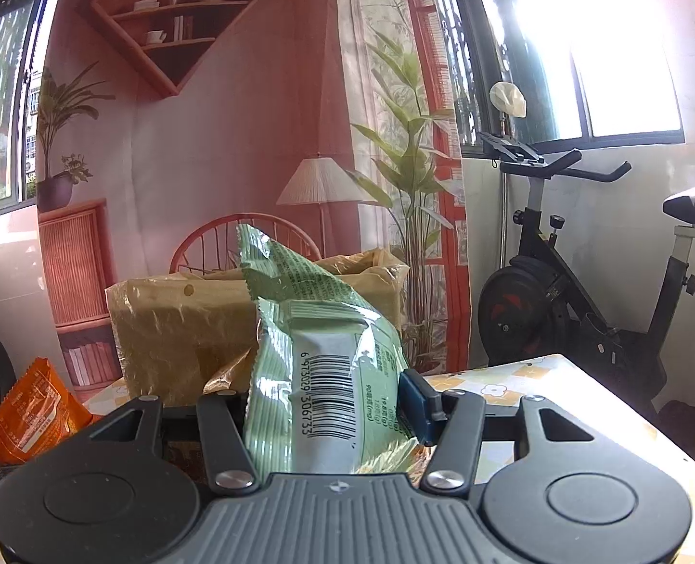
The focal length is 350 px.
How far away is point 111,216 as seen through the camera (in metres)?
0.700

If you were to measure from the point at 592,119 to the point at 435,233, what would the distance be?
941 mm

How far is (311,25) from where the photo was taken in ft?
2.675

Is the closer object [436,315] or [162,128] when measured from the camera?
[162,128]

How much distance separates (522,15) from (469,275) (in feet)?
4.717

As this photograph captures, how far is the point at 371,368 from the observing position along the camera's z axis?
0.362 feet

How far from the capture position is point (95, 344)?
713 millimetres

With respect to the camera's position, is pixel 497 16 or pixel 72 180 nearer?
pixel 72 180

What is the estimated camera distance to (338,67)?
0.870 metres

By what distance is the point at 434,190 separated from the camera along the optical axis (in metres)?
1.042

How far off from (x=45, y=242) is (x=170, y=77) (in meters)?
0.507

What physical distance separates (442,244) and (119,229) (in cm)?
90.4

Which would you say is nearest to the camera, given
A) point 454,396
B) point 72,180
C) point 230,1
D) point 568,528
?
point 568,528

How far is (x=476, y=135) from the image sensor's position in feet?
5.289

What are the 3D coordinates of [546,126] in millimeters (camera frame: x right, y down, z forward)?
(945, -740, 1401)

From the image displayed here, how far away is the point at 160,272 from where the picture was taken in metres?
0.774

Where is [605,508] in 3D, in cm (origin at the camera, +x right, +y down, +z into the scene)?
(4.4, 3.8, 3.9)

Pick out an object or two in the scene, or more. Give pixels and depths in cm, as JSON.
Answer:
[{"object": "green cucumber chip bag", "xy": [322, 351], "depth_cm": 11.2}]
